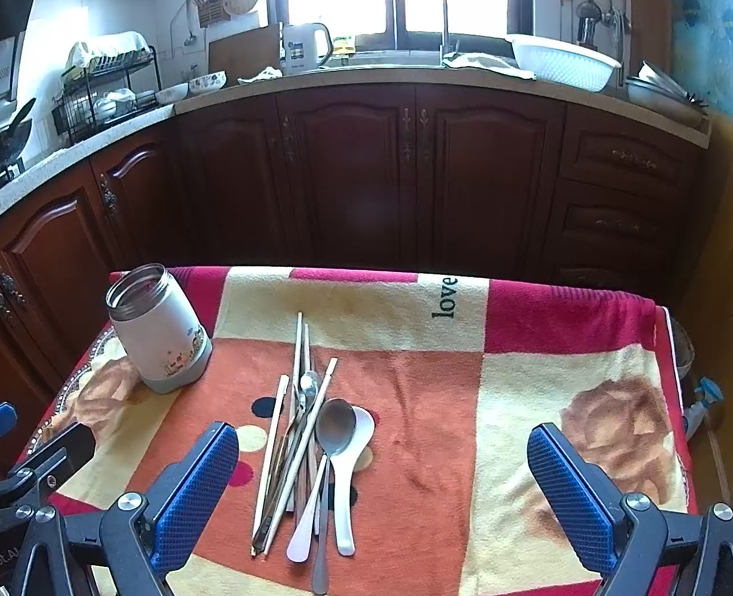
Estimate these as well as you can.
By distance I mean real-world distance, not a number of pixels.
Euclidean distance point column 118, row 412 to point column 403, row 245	37.2 in.
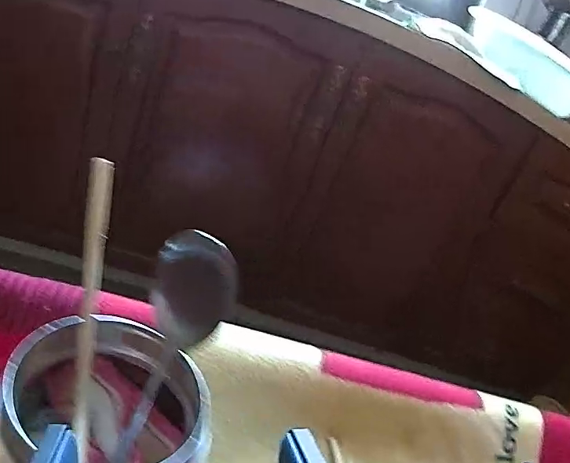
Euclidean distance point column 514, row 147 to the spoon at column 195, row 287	36.6 in.
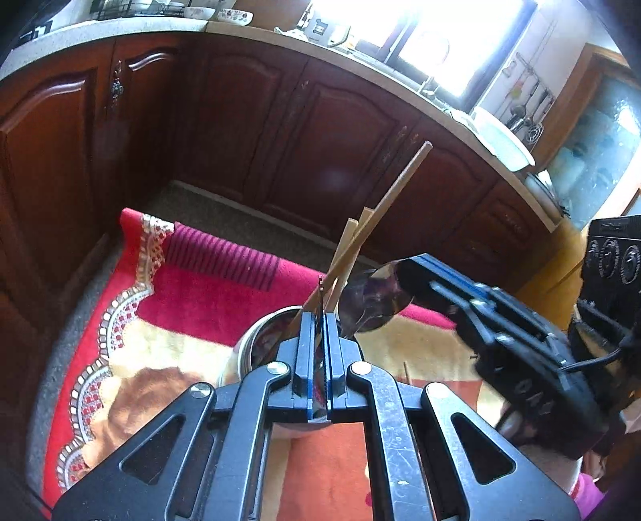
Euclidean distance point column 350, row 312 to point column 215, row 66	35.1 in.
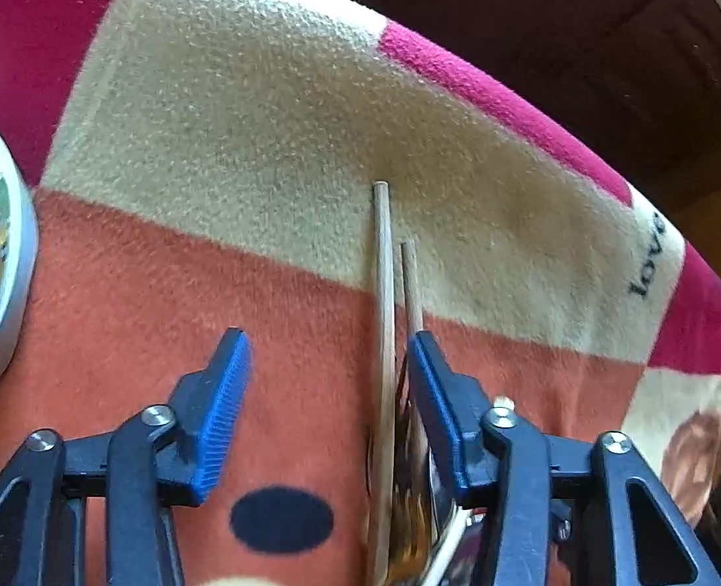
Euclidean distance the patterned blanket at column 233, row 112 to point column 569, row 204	5.8 in.
